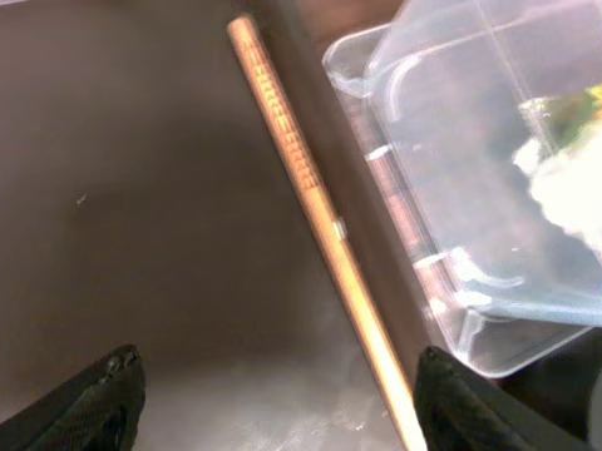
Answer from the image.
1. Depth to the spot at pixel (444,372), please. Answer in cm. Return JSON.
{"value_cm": 8.3}
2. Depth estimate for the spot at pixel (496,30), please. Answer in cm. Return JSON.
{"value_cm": 18.3}
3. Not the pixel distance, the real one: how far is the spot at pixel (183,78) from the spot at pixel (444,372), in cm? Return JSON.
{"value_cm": 13.0}
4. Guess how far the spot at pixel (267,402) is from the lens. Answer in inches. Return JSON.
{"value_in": 5.2}
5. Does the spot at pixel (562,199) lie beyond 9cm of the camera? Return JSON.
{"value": true}
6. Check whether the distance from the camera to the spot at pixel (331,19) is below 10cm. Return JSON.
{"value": false}
